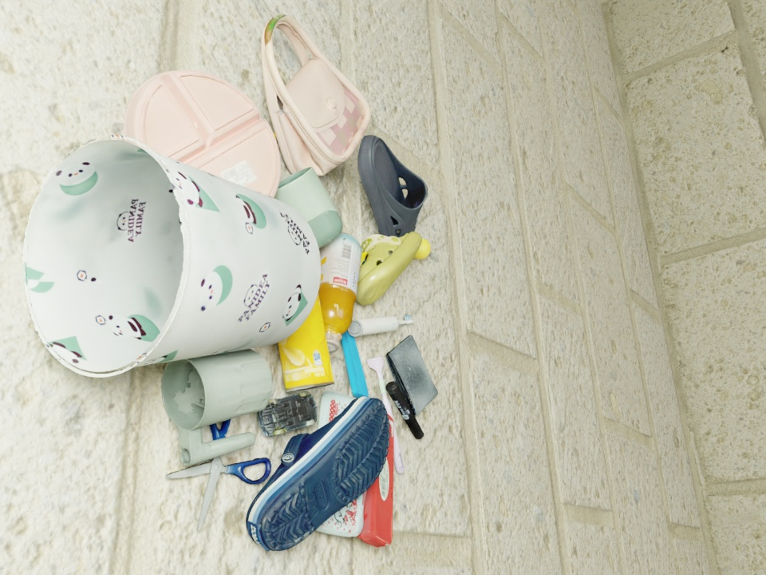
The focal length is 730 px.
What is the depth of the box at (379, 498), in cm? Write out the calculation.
Edge pixels: (347, 396), (346, 538)
Real size across the line of sight ~ 20.5 cm
Size in pixels = sqrt((347 - 346)**2 + (538 - 396)**2) = 142 px
Distance = focal length * real size / size in pixels = 730 * 20.5 / 142 = 105.4 cm
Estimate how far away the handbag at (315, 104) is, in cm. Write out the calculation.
Edge pixels: (280, 15), (329, 172)
Real size across the line of sight ~ 25.6 cm
Size in pixels = sqrt((329 - 280)**2 + (172 - 15)**2) = 164 px
Distance = focal length * real size / size in pixels = 730 * 25.6 / 164 = 114.0 cm
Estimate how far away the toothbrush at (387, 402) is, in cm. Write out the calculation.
Edge pixels: (375, 357), (403, 472)
Real size across the line of sight ~ 19.0 cm
Size in pixels = sqrt((403 - 375)**2 + (472 - 357)**2) = 118 px
Distance = focal length * real size / size in pixels = 730 * 19.0 / 118 = 117.5 cm
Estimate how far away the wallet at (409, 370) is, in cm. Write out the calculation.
Edge pixels: (397, 344), (425, 407)
Real size across the line of sight ~ 11.9 cm
Size in pixels = sqrt((425 - 397)**2 + (407 - 344)**2) = 69 px
Distance = focal length * real size / size in pixels = 730 * 11.9 / 69 = 125.9 cm
